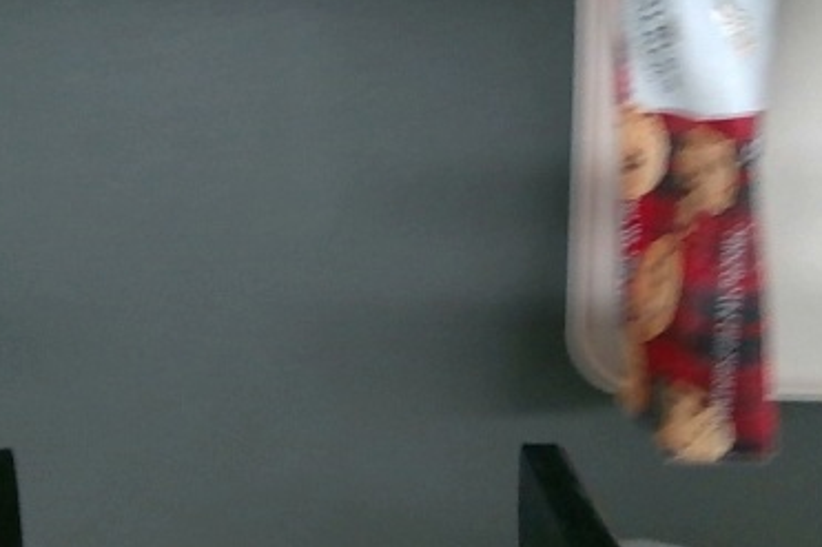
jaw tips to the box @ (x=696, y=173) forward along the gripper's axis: 193 millimeters
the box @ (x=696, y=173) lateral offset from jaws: 165 millimeters to the right
